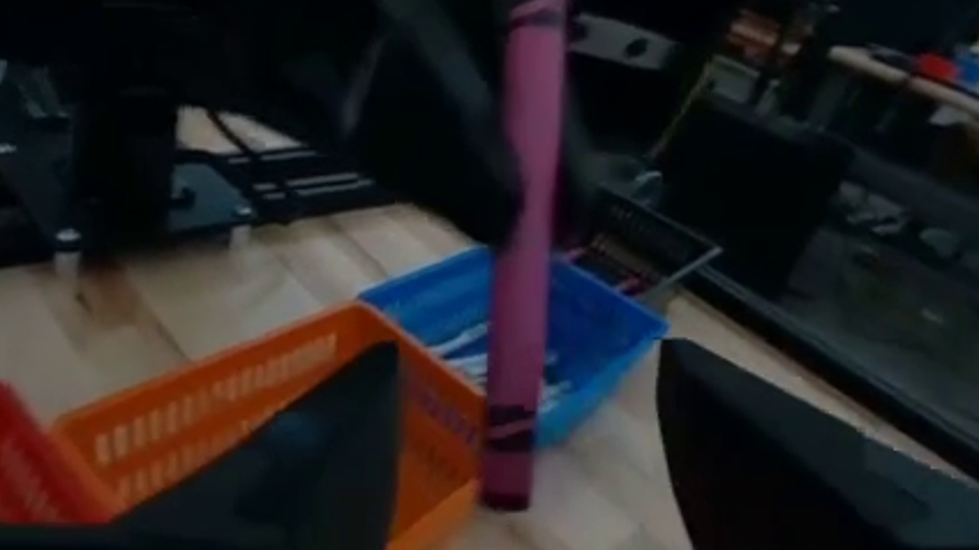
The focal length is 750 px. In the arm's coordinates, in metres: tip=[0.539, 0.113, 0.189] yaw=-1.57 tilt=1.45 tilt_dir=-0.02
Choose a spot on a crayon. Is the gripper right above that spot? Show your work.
Crayon: pixel (522, 303)
Going straight down, the gripper lands at: (529, 374)
Offset right in the picture ≈ -0.002 m
Offset up in the picture ≈ 0.006 m
Picture right, in the arm's axes = (cos(yaw), sin(yaw)) = (cos(-1.57), sin(-1.57)) = (0.001, -1.000)
Picture up, in the arm's axes = (-sin(yaw), cos(yaw)) = (1.000, 0.001)
Move = offset right * picture right + offset up * picture up = -0.002 * (0.001, -1.000) + 0.006 * (1.000, 0.001) = (0.006, 0.002) m
Goal = tip + move = (0.539, 0.113) + (0.006, 0.002) = (0.545, 0.115) m
Distance to move = sqrt(0.006^2 + 0.002^2) = 0.006 m
Lined up (within 0.02 m)? 0.006 < 0.02, so yes
